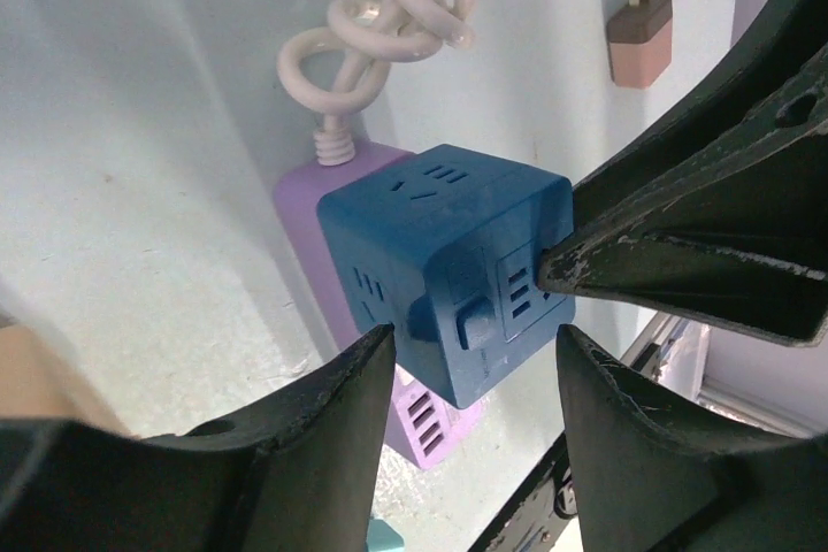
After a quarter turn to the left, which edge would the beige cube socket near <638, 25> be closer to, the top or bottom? top
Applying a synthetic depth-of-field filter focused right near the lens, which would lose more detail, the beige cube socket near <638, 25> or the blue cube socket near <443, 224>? the beige cube socket
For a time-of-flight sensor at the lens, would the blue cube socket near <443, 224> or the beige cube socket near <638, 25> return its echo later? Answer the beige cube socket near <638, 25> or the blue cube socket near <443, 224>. the beige cube socket
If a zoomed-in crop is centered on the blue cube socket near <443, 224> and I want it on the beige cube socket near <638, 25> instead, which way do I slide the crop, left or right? right
